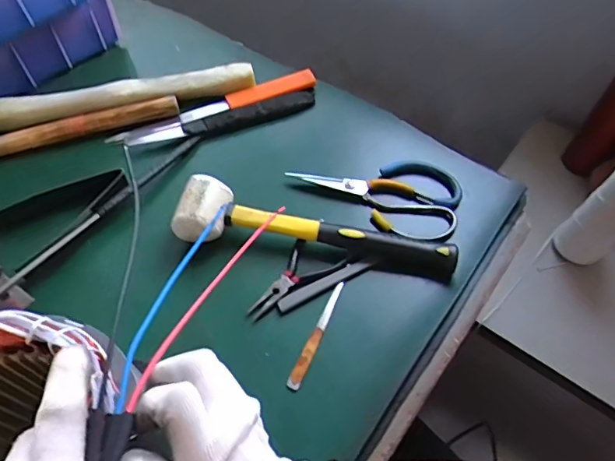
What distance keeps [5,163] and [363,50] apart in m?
0.687

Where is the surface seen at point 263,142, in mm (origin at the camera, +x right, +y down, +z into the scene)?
(-55, -110, 601)

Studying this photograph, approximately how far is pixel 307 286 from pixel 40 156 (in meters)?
0.375

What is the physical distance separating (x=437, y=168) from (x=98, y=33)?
0.496 metres

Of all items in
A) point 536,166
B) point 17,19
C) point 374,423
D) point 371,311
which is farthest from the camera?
point 536,166

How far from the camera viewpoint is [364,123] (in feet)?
1.922

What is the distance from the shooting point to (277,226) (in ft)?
1.576

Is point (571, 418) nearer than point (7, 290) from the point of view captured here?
No

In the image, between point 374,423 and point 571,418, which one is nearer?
point 374,423

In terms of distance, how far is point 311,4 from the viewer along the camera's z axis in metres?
1.029

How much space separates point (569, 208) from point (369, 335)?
556 mm

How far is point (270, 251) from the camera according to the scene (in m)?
0.485

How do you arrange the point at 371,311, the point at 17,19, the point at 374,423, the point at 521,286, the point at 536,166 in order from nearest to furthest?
1. the point at 374,423
2. the point at 371,311
3. the point at 17,19
4. the point at 521,286
5. the point at 536,166

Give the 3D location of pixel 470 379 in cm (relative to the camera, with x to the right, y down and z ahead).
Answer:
(25.6, 23.4, 75.3)

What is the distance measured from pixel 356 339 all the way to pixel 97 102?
428 mm

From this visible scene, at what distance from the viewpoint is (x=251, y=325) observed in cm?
45.2

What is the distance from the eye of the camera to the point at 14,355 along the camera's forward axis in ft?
0.964

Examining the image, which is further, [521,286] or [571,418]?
[521,286]

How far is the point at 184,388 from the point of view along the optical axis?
258 millimetres

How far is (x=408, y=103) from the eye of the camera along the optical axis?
99.9cm

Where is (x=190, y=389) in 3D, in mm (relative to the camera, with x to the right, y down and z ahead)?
(-64, 87, 261)

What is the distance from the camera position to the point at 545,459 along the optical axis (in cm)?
76.0

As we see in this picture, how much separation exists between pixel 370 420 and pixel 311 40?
2.985 ft
